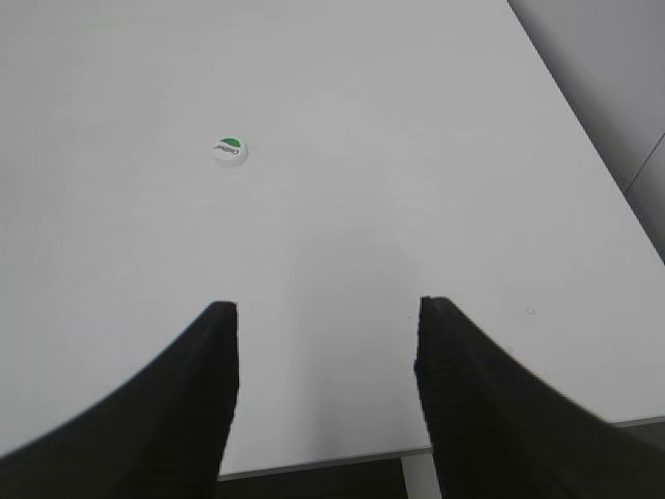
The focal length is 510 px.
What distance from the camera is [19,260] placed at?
399 mm

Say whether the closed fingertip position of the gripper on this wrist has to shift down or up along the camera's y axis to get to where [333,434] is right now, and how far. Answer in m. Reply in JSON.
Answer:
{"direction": "down", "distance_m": 0.106}

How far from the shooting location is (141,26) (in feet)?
1.935

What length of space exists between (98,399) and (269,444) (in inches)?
4.65

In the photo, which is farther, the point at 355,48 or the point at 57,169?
the point at 355,48

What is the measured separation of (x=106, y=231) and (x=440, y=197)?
0.282 m

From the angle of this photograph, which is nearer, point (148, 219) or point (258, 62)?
point (148, 219)

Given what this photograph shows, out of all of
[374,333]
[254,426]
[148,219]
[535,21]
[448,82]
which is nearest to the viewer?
[254,426]

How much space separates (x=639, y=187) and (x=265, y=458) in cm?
43.9

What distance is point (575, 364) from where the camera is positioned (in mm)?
361

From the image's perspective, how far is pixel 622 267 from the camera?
0.408m

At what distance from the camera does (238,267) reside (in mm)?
401

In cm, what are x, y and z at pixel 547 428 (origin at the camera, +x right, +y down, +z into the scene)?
(2.9, 2.7, 7.0)

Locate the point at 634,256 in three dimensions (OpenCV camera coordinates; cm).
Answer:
(24.2, 2.1, 41.5)

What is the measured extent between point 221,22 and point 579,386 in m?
0.523

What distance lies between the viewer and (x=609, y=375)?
35.7 cm

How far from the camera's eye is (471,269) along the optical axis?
1.328 ft

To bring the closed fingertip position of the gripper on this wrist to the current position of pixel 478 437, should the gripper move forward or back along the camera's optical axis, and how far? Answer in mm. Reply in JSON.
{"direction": "back", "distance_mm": 40}

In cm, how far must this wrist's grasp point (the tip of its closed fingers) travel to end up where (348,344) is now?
25.1

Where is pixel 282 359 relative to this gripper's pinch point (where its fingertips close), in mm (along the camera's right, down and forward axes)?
(-36, 65, 237)

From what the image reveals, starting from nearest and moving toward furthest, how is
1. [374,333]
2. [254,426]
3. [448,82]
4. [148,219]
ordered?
[254,426], [374,333], [148,219], [448,82]

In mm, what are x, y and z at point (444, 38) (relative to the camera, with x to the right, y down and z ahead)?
(126, -220, 590)

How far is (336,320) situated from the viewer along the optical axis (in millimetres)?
376

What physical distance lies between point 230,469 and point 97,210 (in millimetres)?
241

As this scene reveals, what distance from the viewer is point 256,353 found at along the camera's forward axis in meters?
0.360

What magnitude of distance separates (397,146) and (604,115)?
0.790 feet

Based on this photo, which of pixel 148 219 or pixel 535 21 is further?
pixel 535 21
